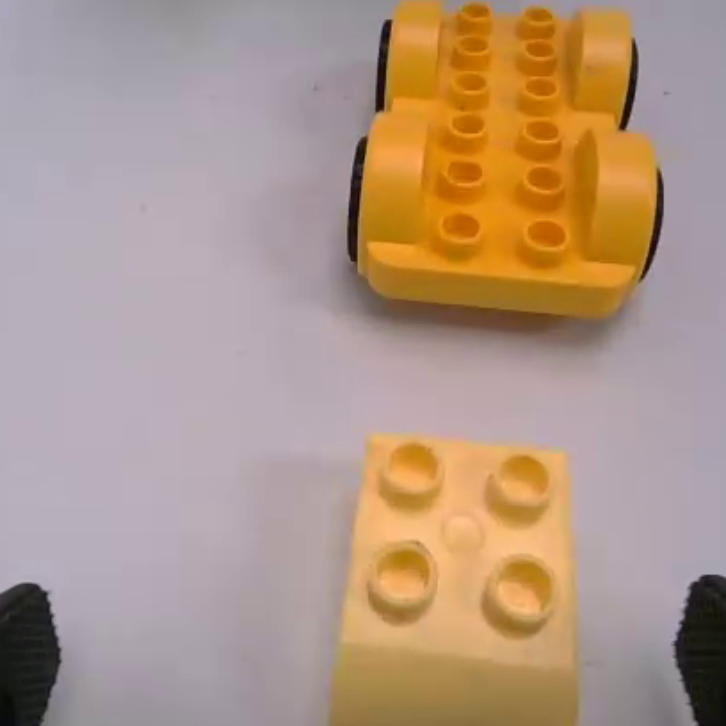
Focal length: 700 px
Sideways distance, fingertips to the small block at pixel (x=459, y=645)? About 1.2 cm to the right, I think.
